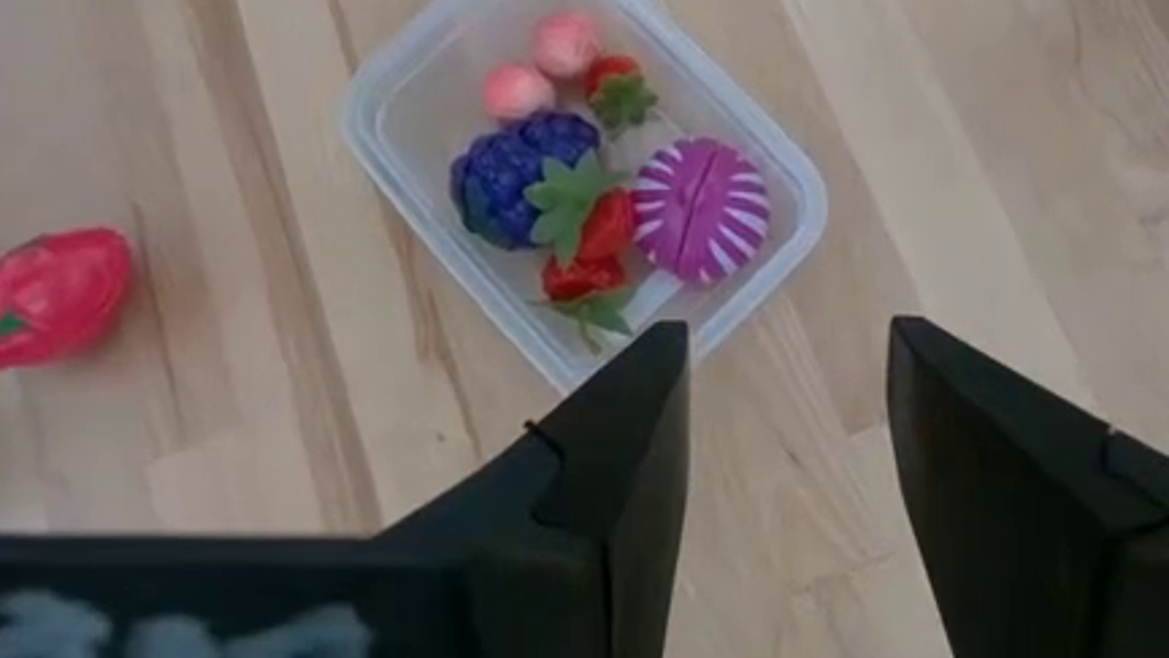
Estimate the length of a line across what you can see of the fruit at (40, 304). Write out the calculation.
Actual span ≈ 4.9 cm
Edges: (30, 242), (51, 362)
Apparent span = √((51 − 30)² + (362 − 242)²) = 122 px
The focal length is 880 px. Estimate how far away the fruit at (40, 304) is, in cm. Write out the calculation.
Distance = focal length × actual span / apparent span = 880 × 4.9 / 122 = 35.3 cm
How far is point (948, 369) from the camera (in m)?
0.088
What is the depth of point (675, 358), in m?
0.092
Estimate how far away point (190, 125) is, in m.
0.399
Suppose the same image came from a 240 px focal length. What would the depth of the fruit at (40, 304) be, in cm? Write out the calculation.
Distance = focal length × actual span / apparent span = 240 × 4.9 / 122 = 9.6 cm
